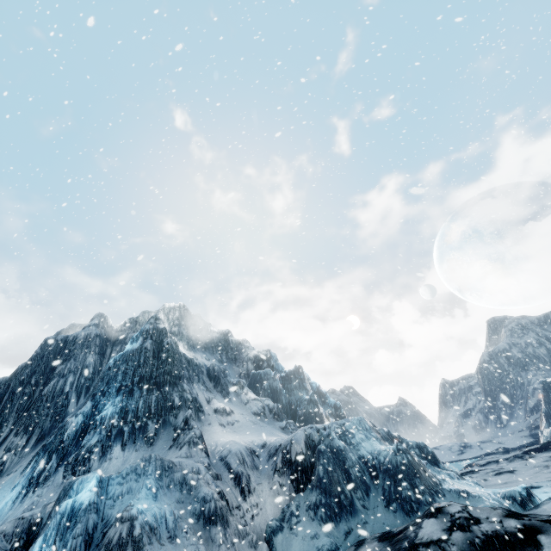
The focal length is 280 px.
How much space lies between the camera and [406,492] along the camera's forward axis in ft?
41.2

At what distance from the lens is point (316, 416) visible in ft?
97.5

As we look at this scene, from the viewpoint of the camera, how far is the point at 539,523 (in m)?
8.16

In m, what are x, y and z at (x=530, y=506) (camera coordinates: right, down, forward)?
(10.70, 9.69, 11.55)

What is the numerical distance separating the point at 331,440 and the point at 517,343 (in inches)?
3586

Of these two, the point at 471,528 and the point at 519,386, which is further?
the point at 519,386

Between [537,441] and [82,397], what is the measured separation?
2595 inches

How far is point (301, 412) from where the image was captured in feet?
101

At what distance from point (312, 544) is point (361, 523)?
238 centimetres

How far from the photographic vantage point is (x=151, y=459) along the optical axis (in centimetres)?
1256

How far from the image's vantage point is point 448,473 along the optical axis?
49.3 feet

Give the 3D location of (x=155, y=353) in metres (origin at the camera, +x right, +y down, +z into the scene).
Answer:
(-11.55, 7.49, 26.50)

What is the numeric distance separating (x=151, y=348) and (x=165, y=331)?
2848 millimetres

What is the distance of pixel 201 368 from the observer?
34344 mm

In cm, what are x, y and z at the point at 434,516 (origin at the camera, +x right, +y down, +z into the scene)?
(541, 820, 938)

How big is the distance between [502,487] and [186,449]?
18.6 m

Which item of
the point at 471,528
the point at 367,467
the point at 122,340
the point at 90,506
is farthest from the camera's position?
the point at 122,340

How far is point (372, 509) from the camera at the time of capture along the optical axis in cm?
1270

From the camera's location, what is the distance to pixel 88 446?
18562 millimetres

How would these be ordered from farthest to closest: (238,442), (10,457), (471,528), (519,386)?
(519,386) > (10,457) > (238,442) > (471,528)

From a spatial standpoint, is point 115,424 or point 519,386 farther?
point 519,386

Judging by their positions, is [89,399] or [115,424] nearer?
[115,424]

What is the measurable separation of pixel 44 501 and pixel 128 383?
8546 millimetres
